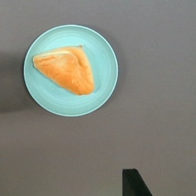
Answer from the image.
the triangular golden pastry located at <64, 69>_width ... 9.4 centimetres.
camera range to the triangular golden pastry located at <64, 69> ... 58.4 centimetres.
